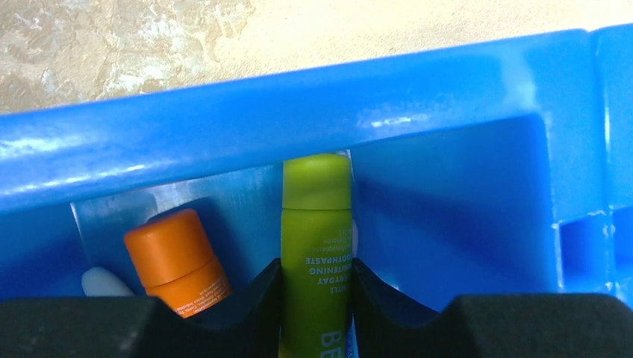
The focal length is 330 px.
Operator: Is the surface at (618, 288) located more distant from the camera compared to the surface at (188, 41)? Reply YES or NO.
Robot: NO.
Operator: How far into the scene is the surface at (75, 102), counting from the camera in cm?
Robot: About 13.7 centimetres.
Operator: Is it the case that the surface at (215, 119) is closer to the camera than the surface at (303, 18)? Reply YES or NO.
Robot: YES.
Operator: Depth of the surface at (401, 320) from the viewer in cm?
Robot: About 6.9 centimetres.
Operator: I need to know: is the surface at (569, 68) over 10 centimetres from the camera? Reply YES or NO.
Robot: NO.
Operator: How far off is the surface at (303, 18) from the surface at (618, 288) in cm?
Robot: About 14.7 centimetres.
